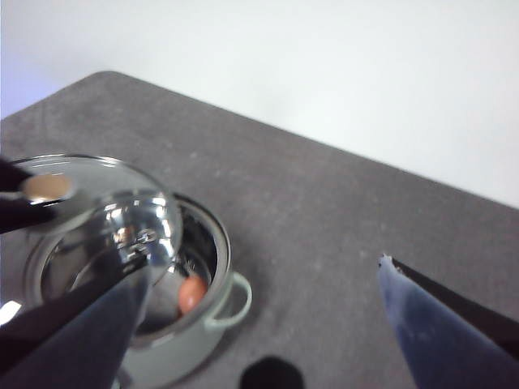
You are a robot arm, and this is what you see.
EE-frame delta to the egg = Left: 92 millimetres, down: 213 millimetres, forward: 269 millimetres
